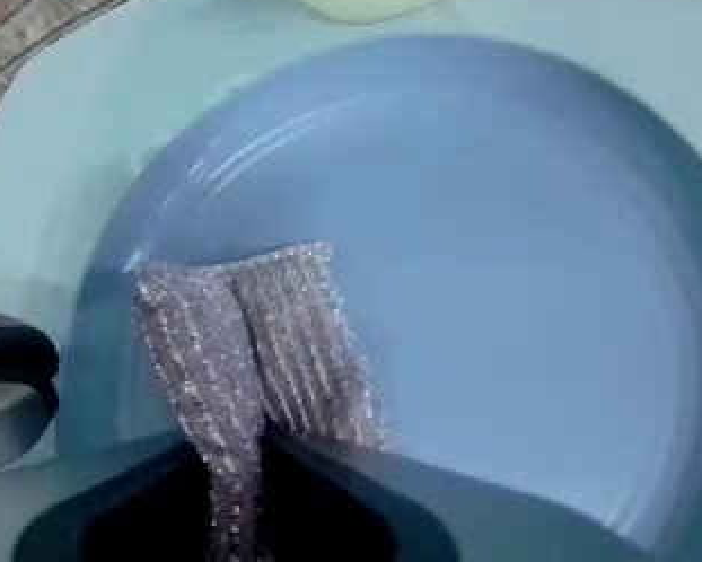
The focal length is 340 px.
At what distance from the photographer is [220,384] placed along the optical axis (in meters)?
0.085

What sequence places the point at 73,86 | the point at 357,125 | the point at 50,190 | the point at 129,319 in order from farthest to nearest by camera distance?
the point at 73,86 > the point at 50,190 > the point at 357,125 > the point at 129,319

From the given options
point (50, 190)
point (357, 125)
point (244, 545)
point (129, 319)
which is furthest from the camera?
point (50, 190)

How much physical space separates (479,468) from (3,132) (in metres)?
0.478

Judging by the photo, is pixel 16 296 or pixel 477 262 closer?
pixel 477 262

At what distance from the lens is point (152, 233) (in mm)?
121

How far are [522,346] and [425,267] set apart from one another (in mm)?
43

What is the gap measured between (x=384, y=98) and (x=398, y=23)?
0.297 feet

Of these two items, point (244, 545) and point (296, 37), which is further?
point (296, 37)

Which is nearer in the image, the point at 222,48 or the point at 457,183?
the point at 457,183

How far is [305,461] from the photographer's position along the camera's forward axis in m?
0.080

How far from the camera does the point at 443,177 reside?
0.439 ft

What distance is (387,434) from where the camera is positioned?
117 mm

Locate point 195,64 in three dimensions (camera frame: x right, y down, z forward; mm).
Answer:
(-100, -154, 195)

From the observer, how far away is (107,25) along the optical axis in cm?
26.1

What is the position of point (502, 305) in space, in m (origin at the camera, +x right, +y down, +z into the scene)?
(0.053, 0.009, 0.121)

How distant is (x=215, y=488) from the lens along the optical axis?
0.268 ft

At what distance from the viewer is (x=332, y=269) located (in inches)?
5.03

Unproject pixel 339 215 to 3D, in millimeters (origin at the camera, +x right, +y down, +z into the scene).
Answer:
(-4, -26, 134)

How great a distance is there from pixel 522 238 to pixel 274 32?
197 mm

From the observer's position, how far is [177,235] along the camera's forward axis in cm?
12.6

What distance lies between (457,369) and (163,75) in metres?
0.257

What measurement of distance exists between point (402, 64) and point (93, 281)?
0.501ft
